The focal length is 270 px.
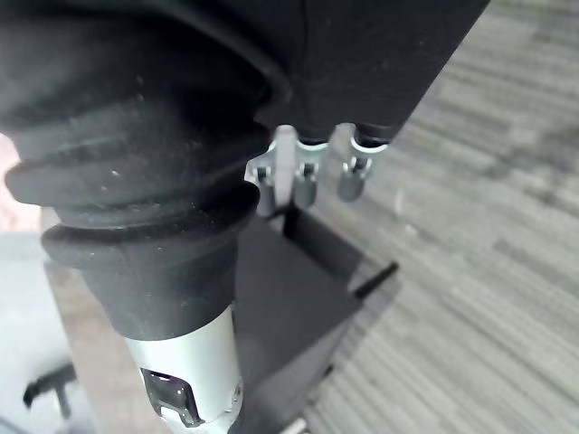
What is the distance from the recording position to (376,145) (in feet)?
0.409

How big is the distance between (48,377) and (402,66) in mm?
1175

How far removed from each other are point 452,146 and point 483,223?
0.182 metres

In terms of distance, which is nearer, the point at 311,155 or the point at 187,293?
the point at 187,293

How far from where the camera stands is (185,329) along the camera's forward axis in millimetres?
68

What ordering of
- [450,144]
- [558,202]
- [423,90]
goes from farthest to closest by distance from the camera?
1. [450,144]
2. [558,202]
3. [423,90]

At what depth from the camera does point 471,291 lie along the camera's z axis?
26.53 inches

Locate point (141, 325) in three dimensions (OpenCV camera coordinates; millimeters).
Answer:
(-34, 23, 65)

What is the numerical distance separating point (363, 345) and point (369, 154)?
1146 mm

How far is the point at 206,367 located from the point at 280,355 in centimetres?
47.7

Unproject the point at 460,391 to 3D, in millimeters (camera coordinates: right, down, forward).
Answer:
(533, 494, 813)

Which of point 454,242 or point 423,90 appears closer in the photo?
point 423,90

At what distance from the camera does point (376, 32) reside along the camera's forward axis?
0.051m

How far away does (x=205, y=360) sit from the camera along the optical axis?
0.075m

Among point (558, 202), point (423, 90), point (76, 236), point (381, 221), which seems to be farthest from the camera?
point (381, 221)

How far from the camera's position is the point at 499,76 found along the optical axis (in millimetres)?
493

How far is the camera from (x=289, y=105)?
7.5 centimetres

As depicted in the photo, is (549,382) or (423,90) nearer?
(423,90)

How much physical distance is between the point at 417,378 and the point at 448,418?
0.146 m

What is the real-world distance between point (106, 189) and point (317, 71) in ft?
0.161

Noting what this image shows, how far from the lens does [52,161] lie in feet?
0.148

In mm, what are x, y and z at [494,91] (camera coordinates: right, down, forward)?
(397, -256, 506)

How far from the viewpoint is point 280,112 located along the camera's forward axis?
79 mm
